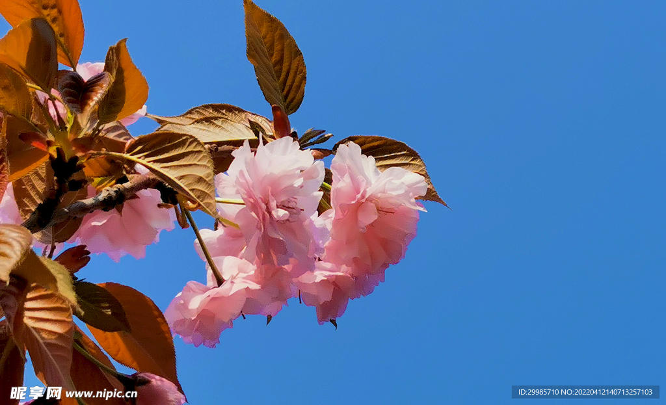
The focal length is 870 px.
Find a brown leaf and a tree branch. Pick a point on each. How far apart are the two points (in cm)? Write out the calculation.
Brown leaf: pixel (175, 164), depth ≈ 35.2 cm
Tree branch: pixel (93, 201), depth ≈ 35.0 cm
Offset in the image plane ≈ 3.6 cm
Depth offset = 35.2 - 35.0 = 0.2 cm
Straight-line distance = √(offset in the image plane² + depth offset²) = √(3.6² + 0.2²) = 3.6 cm
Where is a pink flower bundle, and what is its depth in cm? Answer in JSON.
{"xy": [298, 237], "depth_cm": 38.2}
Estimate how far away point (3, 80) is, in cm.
34.9
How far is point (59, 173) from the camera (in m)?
0.356
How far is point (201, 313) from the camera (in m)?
0.424
